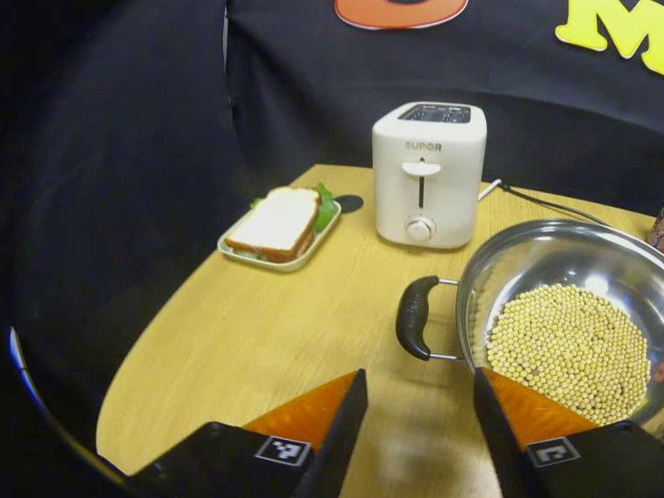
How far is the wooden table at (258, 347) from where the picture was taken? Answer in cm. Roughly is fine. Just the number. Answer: 25
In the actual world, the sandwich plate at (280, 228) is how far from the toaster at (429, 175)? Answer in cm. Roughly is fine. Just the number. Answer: 18
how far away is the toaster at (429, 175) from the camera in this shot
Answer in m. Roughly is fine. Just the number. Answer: 0.25
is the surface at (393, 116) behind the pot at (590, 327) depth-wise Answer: yes
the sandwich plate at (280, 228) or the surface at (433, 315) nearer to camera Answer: surface at (433, 315)
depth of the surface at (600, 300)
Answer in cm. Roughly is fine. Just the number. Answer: 19
